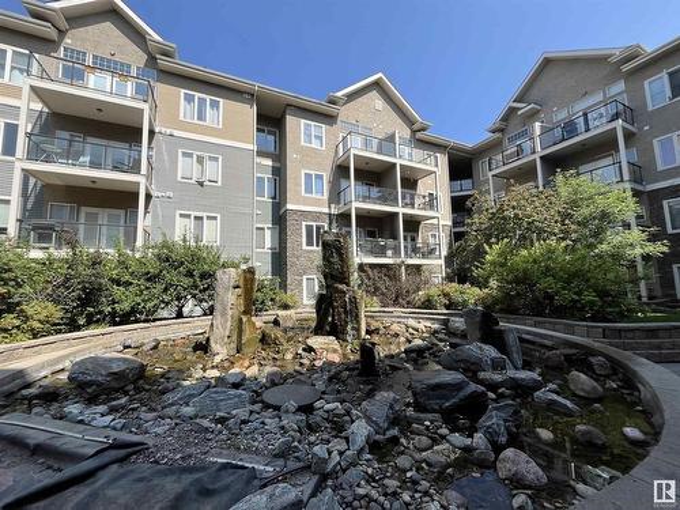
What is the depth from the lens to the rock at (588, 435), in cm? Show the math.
Edge pixels: (573, 431), (607, 439)
True size parallel to the image plane ≈ 36.3 cm
Apparent size = √((607 − 573)² + (439 − 431)²) = 35 px
Focal length ≈ 320 px
Distance = focal length × true size / apparent size = 320 × 36.3 / 35 = 331.9 cm
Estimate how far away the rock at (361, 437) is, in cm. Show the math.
Edge pixels: (359, 418), (359, 452)
True size parallel to the image plane ≈ 34.8 cm
Apparent size = 452 − 418 = 34 px
Distance = focal length × true size / apparent size = 320 × 34.8 / 34 = 327.5 cm
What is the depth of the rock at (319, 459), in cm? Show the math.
Edge pixels: (320, 444), (319, 474)
True size parallel to the image plane ≈ 25.6 cm
Apparent size = √((320 − 319)² + (474 − 444)²) = 30 px
Distance = focal length × true size / apparent size = 320 × 25.6 / 30 = 273.1 cm
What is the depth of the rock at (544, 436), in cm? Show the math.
Edge pixels: (536, 427), (552, 443)
True size parallel to the image plane ≈ 24.0 cm
Apparent size = √((552 − 536)² + (443 − 427)²) = 23 px
Distance = focal length × true size / apparent size = 320 × 24.0 / 23 = 333.9 cm
